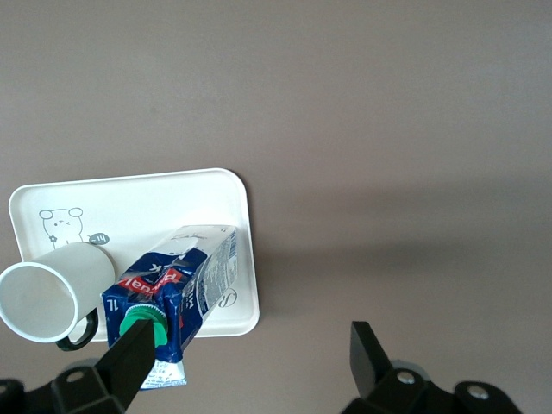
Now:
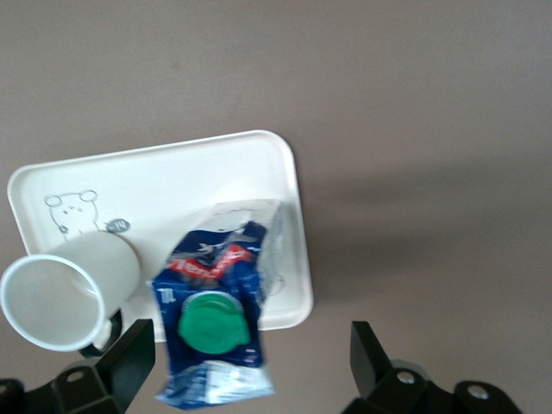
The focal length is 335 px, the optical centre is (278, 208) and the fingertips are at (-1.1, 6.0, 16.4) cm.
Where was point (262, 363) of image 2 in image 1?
[178, 360]
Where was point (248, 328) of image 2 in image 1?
[167, 333]
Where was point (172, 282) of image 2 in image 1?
[116, 295]
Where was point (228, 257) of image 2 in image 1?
[164, 278]
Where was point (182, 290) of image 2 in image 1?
[123, 301]
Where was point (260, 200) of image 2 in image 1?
[218, 226]
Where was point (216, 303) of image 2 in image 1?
[145, 313]
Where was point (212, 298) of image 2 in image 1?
[143, 310]
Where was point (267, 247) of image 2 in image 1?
[214, 267]
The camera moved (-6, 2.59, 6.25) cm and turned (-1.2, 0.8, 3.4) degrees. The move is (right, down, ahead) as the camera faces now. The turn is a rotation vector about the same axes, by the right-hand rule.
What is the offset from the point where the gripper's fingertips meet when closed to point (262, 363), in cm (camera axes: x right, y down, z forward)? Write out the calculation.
Match in image 1: (178, 360)
Lens distortion: small
Corrected for the turn = (178, 360) rotated by (1.2, -0.8, -3.4) degrees = (183, 358)
Disparity in x = 183 - 262 = -79 px
Pixels from centre = 183 - 278 = -95 px
Depth = (focal length * move right - pixels from centre * move ahead) / disparity = (335 * (-6) - (-95) * 6.25) / (-79) = (-2010 - (-593.75)) / (-79) = -1416.25 / (-79) = 17.9 cm
Right of the camera = (x - centre x) * depth / focal length = (262 - 278) * 17.9 / 335 = -0.9 cm
Down from the camera = (y - centre y) * depth / focal length = (363 - 208) * 17.9 / 335 = 8.3 cm
From the fingertips = (right, down, depth) - fingertips = (-0.9, 8.3, 17.9) - (-1.1, 6.0, 16.4) = (0.2, 2.3, 1.5) cm
Between the fingers? no
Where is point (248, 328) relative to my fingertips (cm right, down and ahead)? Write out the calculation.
Match in image 1: (167, 333)
Lens distortion: small
Corrected for the turn = (167, 333) rotated by (1.2, -0.8, -3.4) degrees = (170, 332)
Disparity in x = 170 - 248 = -78 px
Pixels from centre = 170 - 278 = -108 px
Depth = (focal length * move right - pixels from centre * move ahead) / disparity = (335 * (-6) - (-108) * 6.25) / (-78) = (-2010 - (-675)) / (-78) = -1335 / (-78) = 17.1 cm
Right of the camera = (x - centre x) * depth / focal length = (248 - 278) * 17.1 / 335 = -1.5 cm
Down from the camera = (y - centre y) * depth / focal length = (328 - 208) * 17.1 / 335 = 6.1 cm
From the fingertips = (right, down, depth) - fingertips = (-1.5, 6.1, 17.1) - (-1.1, 6.0, 16.4) = (-0.4, 0.1, 0.7) cm
Between the fingers? maybe
